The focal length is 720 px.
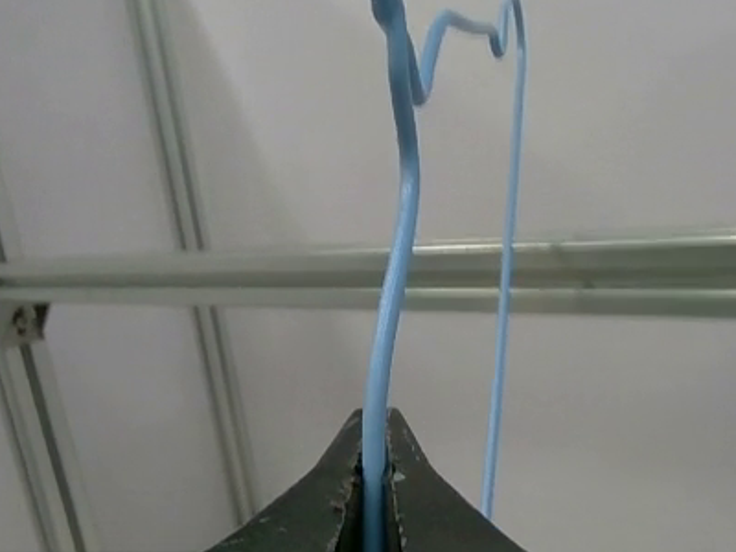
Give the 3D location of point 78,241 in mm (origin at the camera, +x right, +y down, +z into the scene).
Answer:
(-308, -35, 780)

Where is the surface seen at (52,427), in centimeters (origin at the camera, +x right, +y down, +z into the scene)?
(-27.6, 13.3, 62.8)

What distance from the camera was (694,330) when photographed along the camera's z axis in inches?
22.49

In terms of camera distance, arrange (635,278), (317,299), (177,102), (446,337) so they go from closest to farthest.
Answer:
(635,278), (317,299), (446,337), (177,102)

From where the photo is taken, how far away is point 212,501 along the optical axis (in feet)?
3.081

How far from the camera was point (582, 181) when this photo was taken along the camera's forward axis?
59.0cm

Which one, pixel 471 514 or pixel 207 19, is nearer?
pixel 471 514

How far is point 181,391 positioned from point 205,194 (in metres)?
0.244

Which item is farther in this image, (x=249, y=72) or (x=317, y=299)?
(x=249, y=72)

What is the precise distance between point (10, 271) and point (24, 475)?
0.188m

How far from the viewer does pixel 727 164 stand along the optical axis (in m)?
0.519

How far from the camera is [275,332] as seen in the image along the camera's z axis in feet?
2.866

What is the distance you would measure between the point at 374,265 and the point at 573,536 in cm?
46.6

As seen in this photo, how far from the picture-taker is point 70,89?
773mm

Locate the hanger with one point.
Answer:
(396, 245)

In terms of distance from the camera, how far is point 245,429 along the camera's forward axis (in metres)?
0.952

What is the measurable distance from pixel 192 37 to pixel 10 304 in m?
0.381

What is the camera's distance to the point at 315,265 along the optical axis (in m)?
0.377
